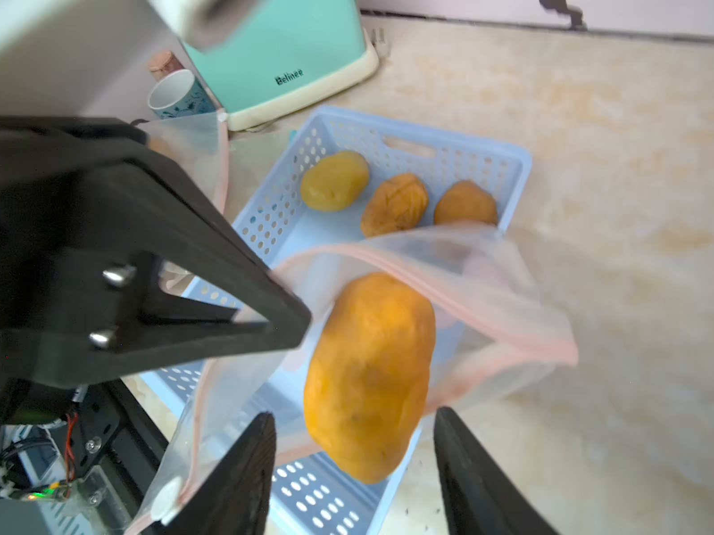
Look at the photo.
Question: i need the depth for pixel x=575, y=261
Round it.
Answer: 30 cm

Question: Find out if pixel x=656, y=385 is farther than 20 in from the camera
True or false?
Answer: false

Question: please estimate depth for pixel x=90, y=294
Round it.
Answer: 9 cm

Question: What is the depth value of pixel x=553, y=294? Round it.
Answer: 30 cm

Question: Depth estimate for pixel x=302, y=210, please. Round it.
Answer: 41 cm

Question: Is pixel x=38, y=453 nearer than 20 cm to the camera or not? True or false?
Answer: false

